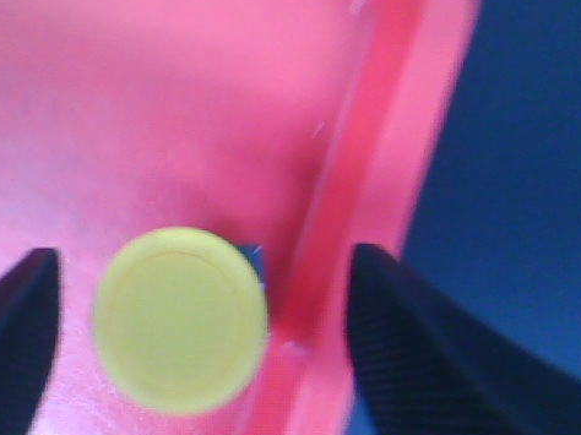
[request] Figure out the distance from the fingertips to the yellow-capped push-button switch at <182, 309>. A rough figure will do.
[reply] Roughly 2 cm
